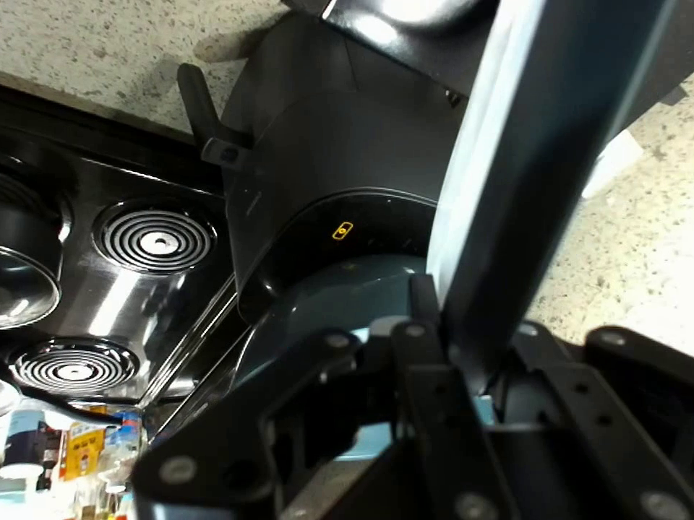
In terms of distance to the camera, which is greater: the point at x=490, y=255 or the point at x=327, y=79?
Answer:
The point at x=327, y=79.
The point at x=384, y=87 and the lid at x=533, y=159: which one is nearer to the camera?
Answer:
The lid at x=533, y=159.
So how far away from us is the point at x=35, y=206 in this picture?
Answer:
~67.8 cm.
Give me the depth of the point at x=383, y=94.
Answer:
~53.8 cm.
Taking depth into account, what's the distance between the point at x=383, y=94 and the lid at x=533, y=159?
Answer:
~47.2 cm.
The point at x=527, y=380 closer than the point at x=358, y=493?
Answer:
Nope.
